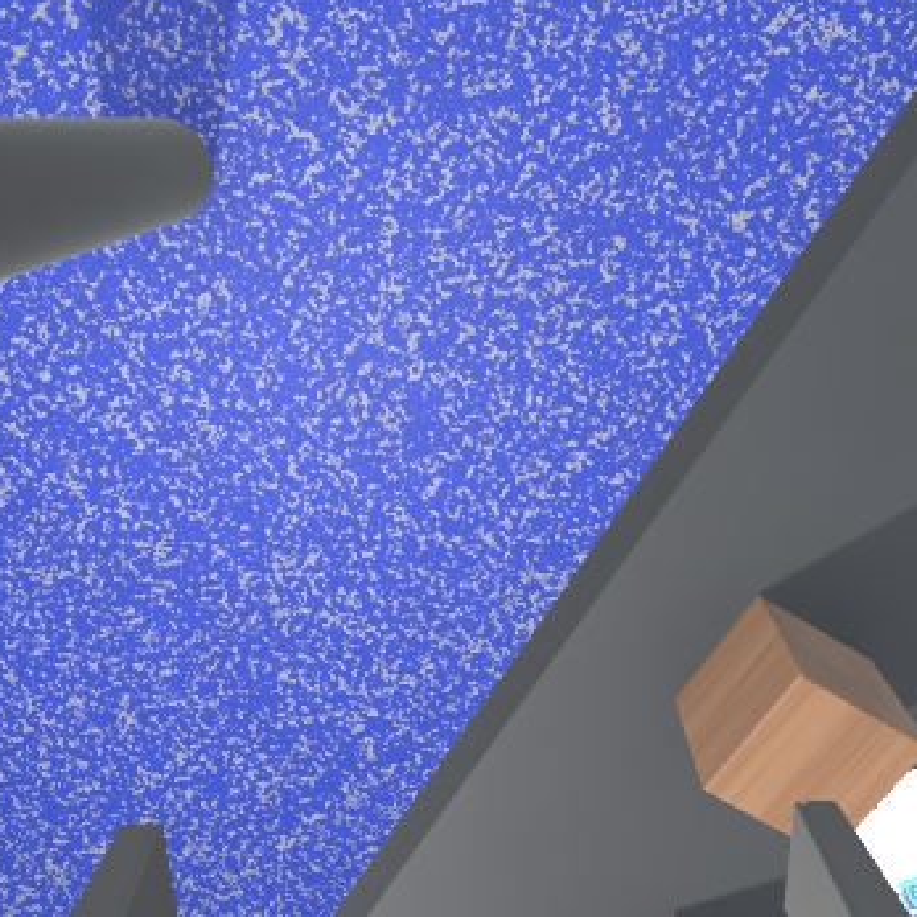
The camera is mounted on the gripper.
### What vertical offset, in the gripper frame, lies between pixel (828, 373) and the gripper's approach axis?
I'd say 2 in up.

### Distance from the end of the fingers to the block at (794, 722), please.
The block at (794, 722) is 4 in away.

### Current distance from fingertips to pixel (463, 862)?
My estimate: 6 in.

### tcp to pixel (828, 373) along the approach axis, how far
Something like 4 in.

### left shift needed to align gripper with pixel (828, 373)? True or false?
false

